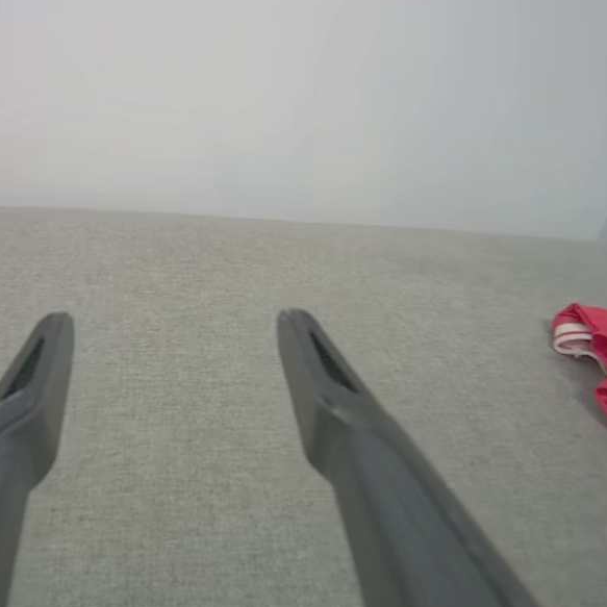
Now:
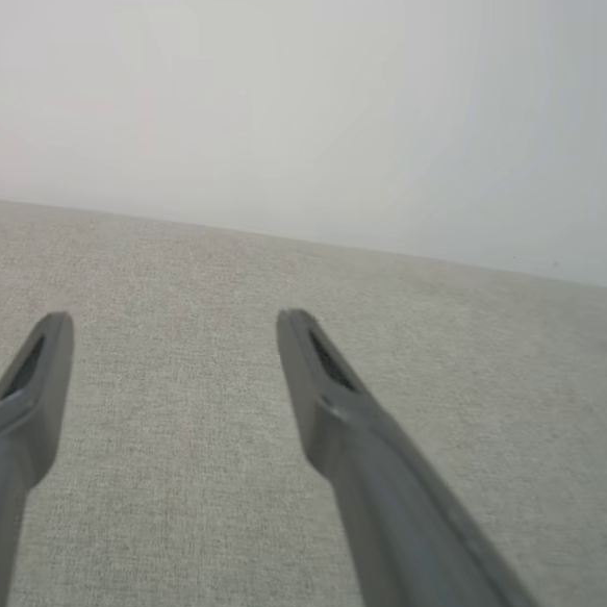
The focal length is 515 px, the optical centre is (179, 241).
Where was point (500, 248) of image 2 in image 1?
[482, 208]
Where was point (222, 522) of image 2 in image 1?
[198, 605]
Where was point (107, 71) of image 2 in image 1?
[44, 48]
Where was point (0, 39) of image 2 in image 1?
out of view
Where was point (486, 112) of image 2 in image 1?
[461, 65]
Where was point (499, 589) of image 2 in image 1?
on the gripper
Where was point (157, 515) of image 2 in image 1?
out of view
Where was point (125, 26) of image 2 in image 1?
out of view
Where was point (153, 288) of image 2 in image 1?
[107, 299]
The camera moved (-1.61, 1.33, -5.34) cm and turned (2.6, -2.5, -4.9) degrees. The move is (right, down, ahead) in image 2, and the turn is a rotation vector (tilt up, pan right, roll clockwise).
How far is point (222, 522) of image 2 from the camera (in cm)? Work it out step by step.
In image 1: (198, 605)
Lens distortion: too large to triangulate
Depth by eye ≈ 22.6 cm
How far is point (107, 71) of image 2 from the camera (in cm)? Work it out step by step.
In image 1: (44, 48)
Lens distortion: small
Without the rotation = (44, 48) rotated by (-2.6, 2.5, 4.9) degrees = (85, 66)
Shift in x = 85 − 107 = -22 px
Pixels from centre = 85 − 179 = -94 px
Depth = (focal length × move right − pixels from centre × move ahead) / shift = (515 × (-1.61) − (-94) × (-5.34)) / (-22) = (-829.15 − 501.96) / (-22) = -1331.11 / (-22) = 60.5 cm
